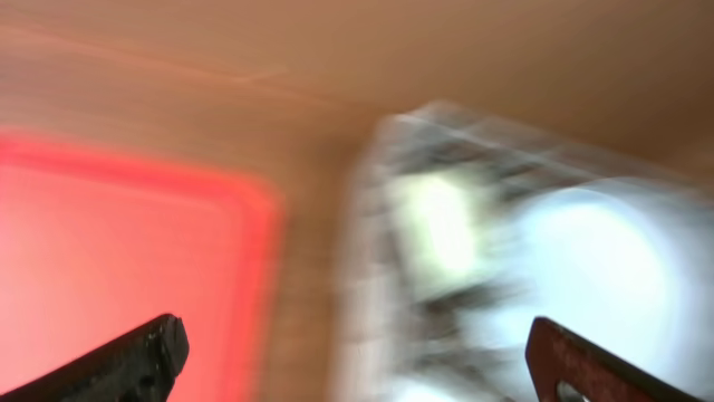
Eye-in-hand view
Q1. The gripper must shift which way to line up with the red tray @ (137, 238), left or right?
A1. Left

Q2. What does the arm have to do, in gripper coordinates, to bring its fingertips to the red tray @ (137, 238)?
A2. Left: 19.8 cm, down: 9.7 cm, forward: 21.0 cm

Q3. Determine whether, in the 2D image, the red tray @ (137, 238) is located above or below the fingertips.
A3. Above

